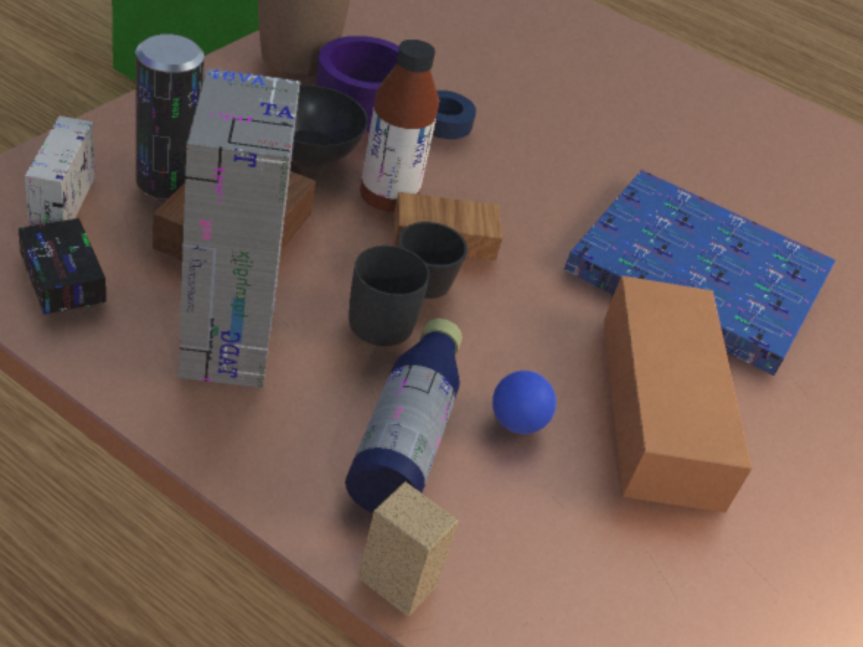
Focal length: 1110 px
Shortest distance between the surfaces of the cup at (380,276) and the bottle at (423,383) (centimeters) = 1
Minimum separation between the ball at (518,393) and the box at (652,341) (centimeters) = 5
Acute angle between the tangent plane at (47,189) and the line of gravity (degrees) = 0
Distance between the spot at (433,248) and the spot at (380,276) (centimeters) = 7
